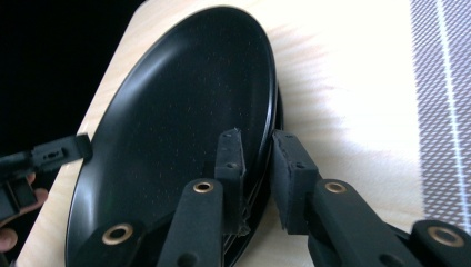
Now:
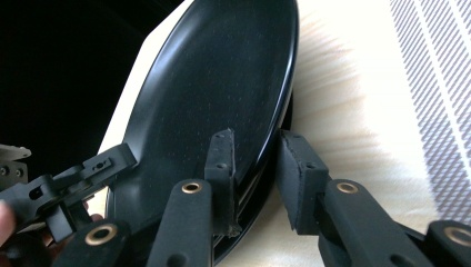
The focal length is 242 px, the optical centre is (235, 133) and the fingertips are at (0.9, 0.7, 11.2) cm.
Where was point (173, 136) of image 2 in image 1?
[148, 141]
